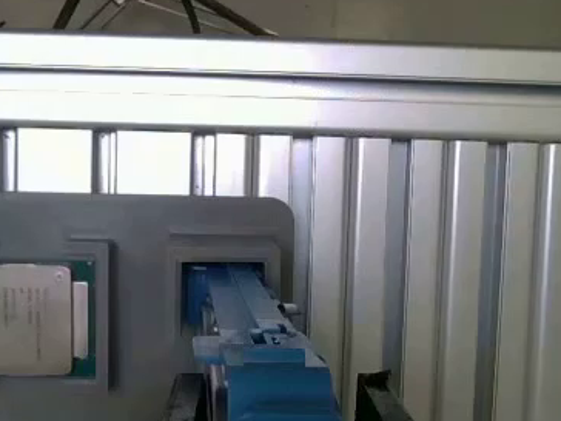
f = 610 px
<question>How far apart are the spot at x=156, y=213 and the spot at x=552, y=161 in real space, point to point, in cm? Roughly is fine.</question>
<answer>about 17 cm</answer>
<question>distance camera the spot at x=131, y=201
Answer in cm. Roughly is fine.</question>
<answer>about 24 cm</answer>
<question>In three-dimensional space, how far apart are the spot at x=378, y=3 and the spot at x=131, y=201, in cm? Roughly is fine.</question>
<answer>about 92 cm</answer>
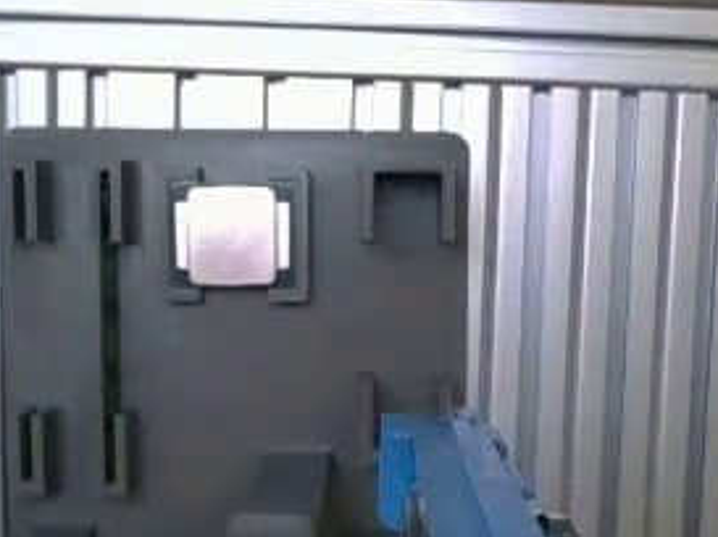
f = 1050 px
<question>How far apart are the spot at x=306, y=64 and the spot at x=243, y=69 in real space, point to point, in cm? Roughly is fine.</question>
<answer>about 3 cm</answer>
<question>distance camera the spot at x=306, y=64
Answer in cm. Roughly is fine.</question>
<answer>about 47 cm</answer>
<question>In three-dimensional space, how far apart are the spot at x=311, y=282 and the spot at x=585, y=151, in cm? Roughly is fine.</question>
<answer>about 14 cm</answer>
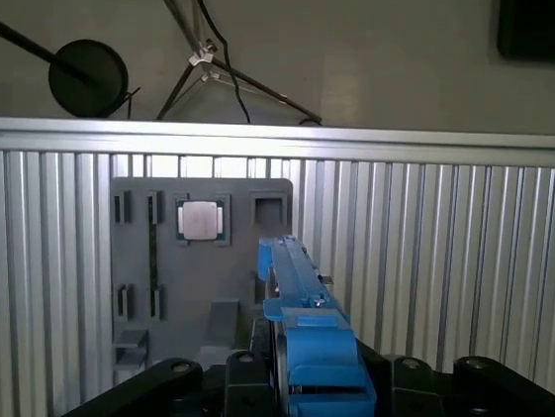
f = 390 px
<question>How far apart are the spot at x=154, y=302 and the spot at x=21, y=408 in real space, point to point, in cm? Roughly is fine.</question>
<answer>about 20 cm</answer>
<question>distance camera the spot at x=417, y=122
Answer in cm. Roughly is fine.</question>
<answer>about 128 cm</answer>
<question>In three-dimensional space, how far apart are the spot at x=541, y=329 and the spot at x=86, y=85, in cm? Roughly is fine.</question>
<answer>about 121 cm</answer>
